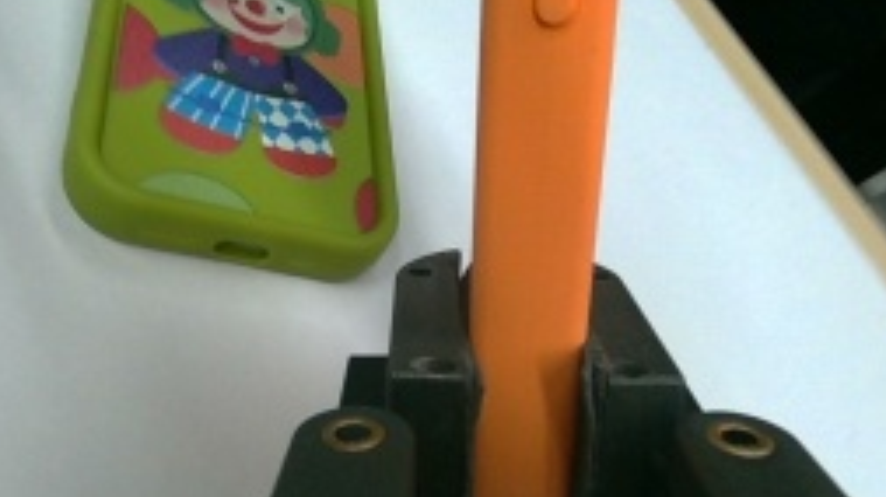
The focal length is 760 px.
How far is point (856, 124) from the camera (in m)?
1.527
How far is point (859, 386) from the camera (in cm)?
28.6
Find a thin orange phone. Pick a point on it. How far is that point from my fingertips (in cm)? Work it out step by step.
Where the fingertips would meet: pixel (486, 303), depth ≈ 11.2 cm
Thin orange phone: pixel (534, 190), depth ≈ 7.5 cm
Ahead = object depth - fingertip depth = 7.5 - 11.2 = -3.7 cm
Right of the fingertips ≈ 0.2 cm
Down from the fingertips ≈ -1.3 cm
Distance = √(ahead² + right² + down²) = √((-3.7)² + 0.2² + (-1.3)²) = 3.9 cm
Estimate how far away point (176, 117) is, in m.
0.170
